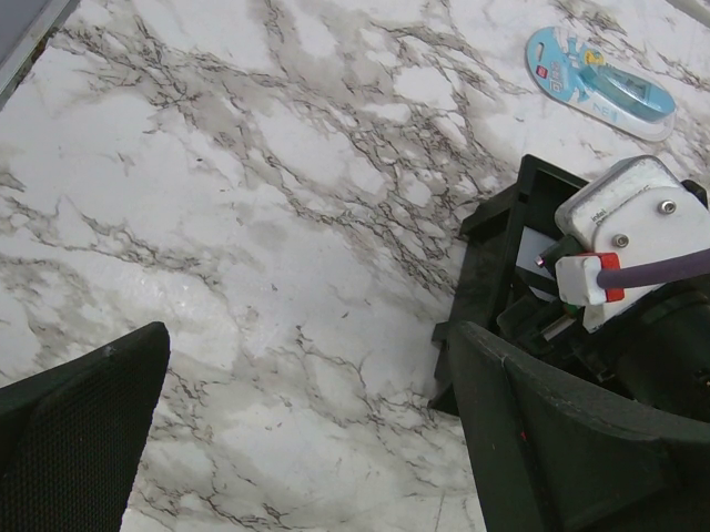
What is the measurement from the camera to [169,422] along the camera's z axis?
0.996ft

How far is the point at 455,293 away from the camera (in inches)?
15.08

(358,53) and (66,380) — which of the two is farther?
(358,53)

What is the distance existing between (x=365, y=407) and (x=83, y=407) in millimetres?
268

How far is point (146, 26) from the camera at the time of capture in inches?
14.01

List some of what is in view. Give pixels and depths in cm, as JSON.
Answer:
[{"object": "desk", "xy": [223, 166], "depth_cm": 35.0}]

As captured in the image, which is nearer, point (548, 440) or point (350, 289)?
point (548, 440)

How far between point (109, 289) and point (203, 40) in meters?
0.204

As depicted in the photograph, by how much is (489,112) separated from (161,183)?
0.284 meters

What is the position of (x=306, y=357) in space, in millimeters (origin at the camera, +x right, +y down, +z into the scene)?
(-35, 65, 339)

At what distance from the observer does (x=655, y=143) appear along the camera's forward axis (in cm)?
48.1

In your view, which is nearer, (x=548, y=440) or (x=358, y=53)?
(x=548, y=440)

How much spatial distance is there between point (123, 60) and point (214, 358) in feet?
0.749

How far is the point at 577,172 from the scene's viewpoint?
445 mm

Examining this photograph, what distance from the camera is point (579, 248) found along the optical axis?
20.3 centimetres

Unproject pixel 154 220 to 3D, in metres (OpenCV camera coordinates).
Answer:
(-0.140, -0.032, 0.328)

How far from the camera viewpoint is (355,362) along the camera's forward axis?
1.142 feet

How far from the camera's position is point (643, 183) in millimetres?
190
